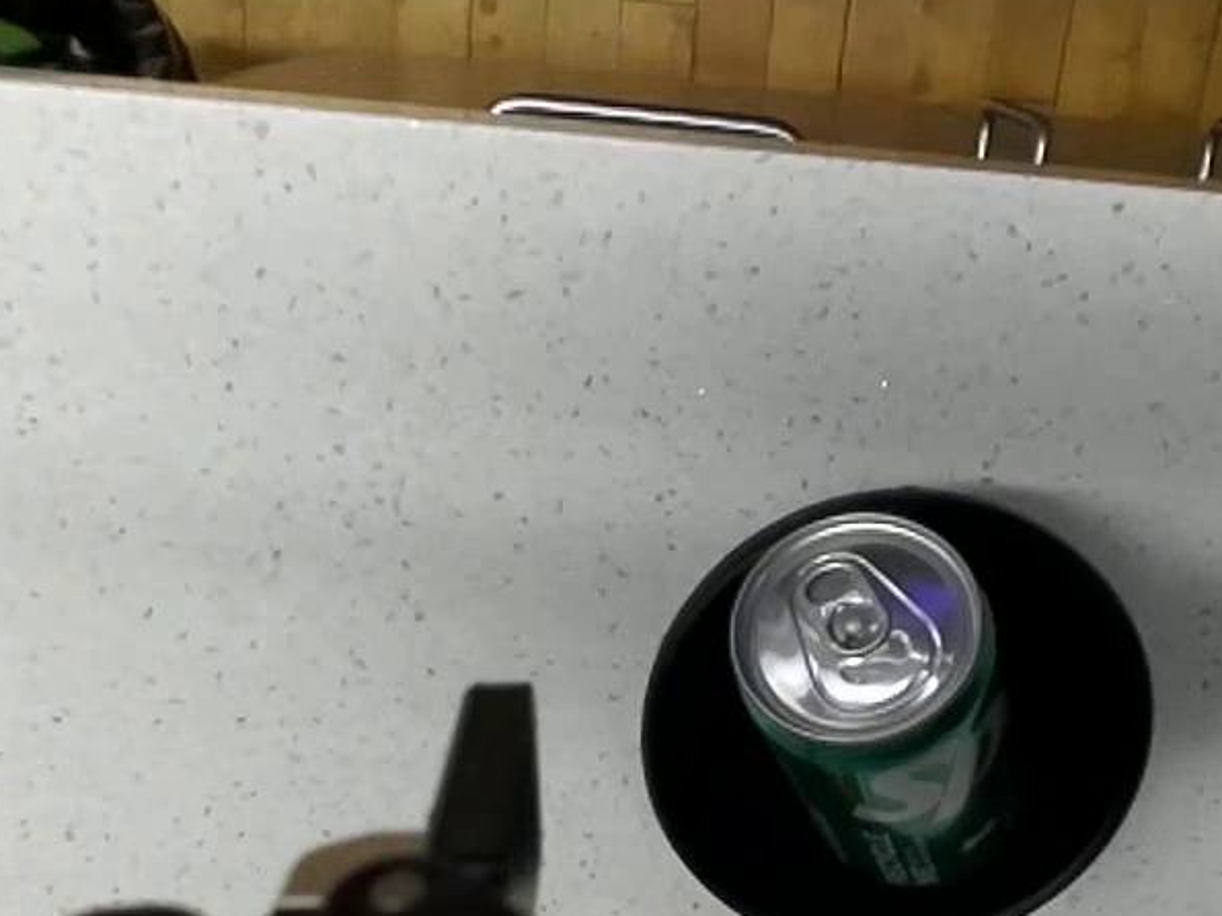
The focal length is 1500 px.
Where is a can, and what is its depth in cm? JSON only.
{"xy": [859, 627], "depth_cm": 31.9}
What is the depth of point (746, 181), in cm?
36.9
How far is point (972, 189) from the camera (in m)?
0.371
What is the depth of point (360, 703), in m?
0.419
